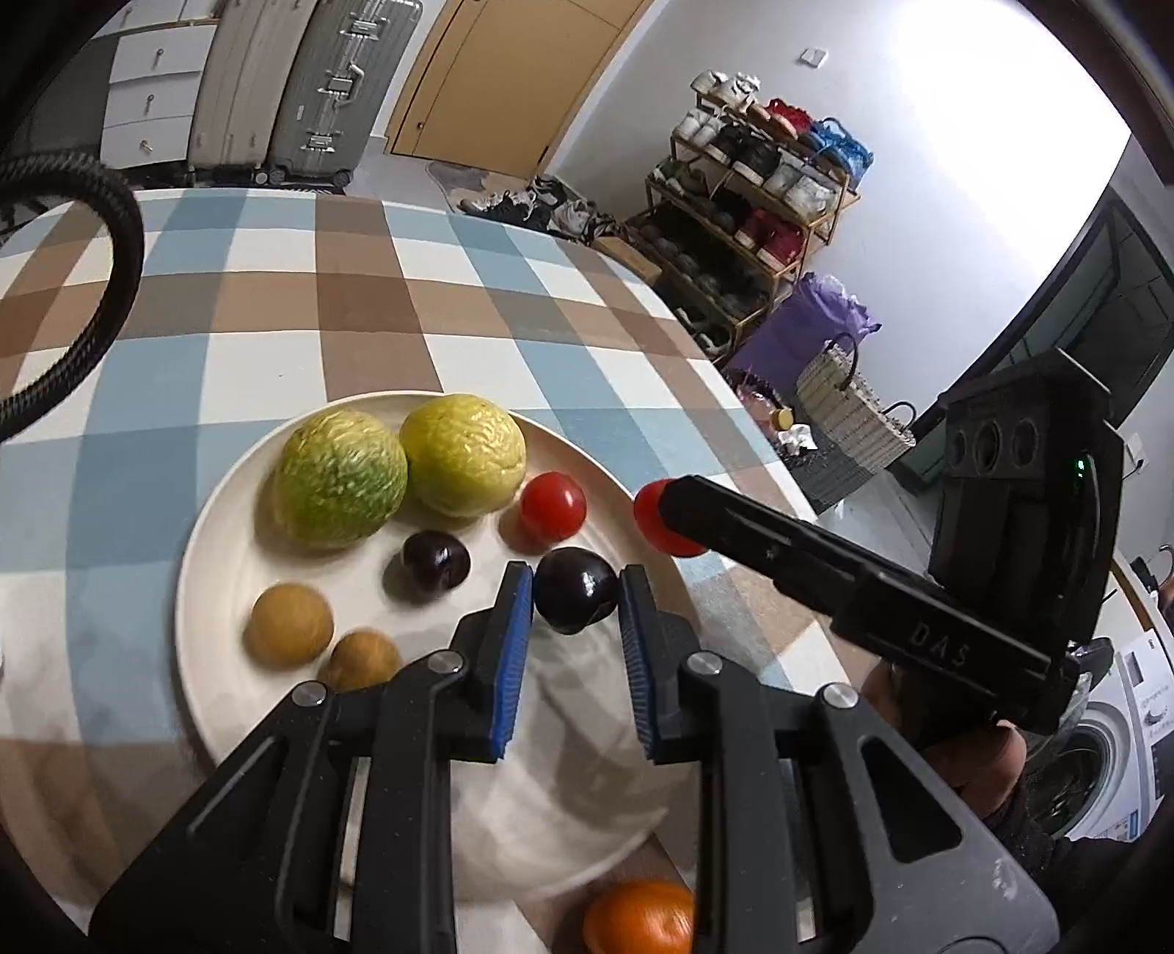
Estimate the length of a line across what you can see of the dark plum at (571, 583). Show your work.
True size ~ 2.4 cm
Endpoints: (555, 550), (593, 624)
Size in the image = sqrt((593 - 555)**2 + (624 - 550)**2) = 83 px
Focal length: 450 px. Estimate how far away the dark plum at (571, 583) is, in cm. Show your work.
Depth = focal length * true size / size in the image = 450 * 2.4 / 83 = 13.0 cm
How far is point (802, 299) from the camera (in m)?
1.23
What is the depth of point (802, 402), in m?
1.03
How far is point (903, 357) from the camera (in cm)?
125.2
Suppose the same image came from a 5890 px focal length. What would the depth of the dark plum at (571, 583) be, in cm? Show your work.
Depth = focal length * true size / size in the image = 5890 * 2.4 / 83 = 170.3 cm
